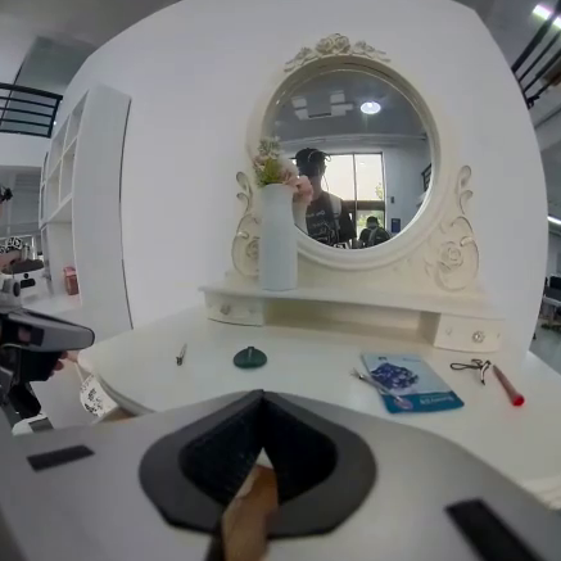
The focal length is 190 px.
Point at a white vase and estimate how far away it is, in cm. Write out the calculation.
Position in the image: (279, 238)
Edges: (278, 185), (278, 290)
Size in the image = 290 − 185 = 105 px
Actual size ≈ 23.4 cm
Distance = focal length × actual size / size in the image = 190 × 23.4 / 105 = 42.3 cm
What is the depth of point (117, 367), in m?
0.277
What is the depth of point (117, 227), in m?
0.801
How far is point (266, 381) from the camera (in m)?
0.264
